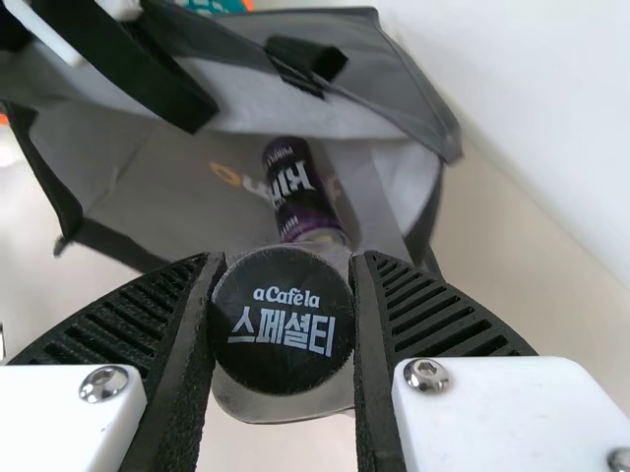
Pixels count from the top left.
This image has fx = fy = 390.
- Identify the one closer to the camera: pixel 164,86 or pixel 409,320.
- pixel 409,320
- How much distance lies between pixel 164,86 and pixel 131,298, point to point?
- ~14.7cm
- Is pixel 48,51 less than 40cm out from the lens? (Y/N)
- Y
